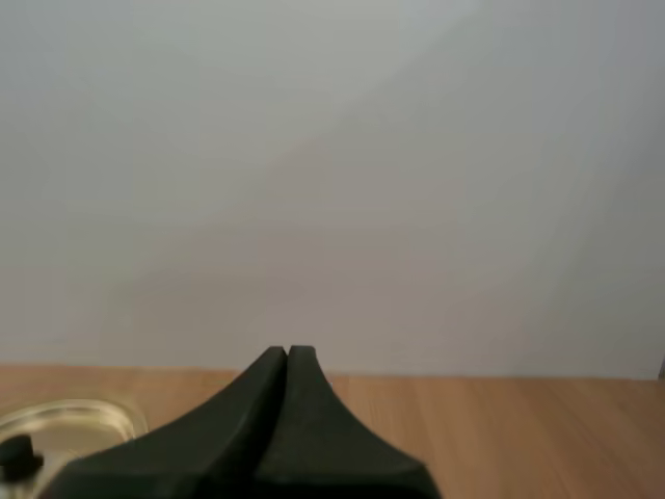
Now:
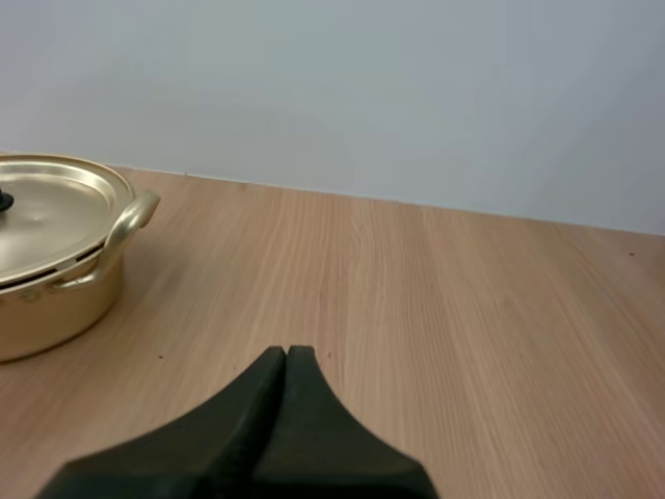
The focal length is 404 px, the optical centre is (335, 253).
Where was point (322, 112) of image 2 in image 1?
[313, 306]
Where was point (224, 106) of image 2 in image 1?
[227, 308]
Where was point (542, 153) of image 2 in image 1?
[515, 319]
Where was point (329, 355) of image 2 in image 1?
out of view
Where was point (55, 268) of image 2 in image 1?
out of view
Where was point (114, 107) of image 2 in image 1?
[130, 317]
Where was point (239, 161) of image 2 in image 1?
[242, 352]
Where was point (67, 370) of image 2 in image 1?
out of view
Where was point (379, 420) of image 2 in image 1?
out of view
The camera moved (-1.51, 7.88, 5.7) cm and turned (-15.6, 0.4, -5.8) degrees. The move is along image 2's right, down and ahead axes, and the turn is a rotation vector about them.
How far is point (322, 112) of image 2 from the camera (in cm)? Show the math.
Match in image 1: (313, 306)
Lens distortion: small
Corrected for the turn = (313, 306) rotated by (15.6, -0.4, 5.8) degrees = (310, 193)
Disparity in y = 193 − 112 = 81 px
Pixels from centre = 193 − 253 = -60 px
Depth = (focal length × move down − pixels from centre × move ahead) ÷ disparity = (404 × 7.88 − (-60) × 5.7) ÷ 81 = (3183.52 − (-342)) ÷ 81 = 3525.52 ÷ 81 = 43.5 cm
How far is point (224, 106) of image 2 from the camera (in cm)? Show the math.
Match in image 1: (227, 308)
Lens distortion: small
Corrected for the turn = (227, 308) rotated by (15.6, -0.4, 5.8) degrees = (224, 186)
Disparity in y = 186 − 106 = 80 px
Pixels from centre = 186 − 253 = -67 px
Depth = (focal length × move down − pixels from centre × move ahead) ÷ disparity = (404 × 7.88 − (-67) × 5.7) ÷ 80 = (3183.52 − (-381.9)) ÷ 80 = 3565.42 ÷ 80 = 44.6 cm
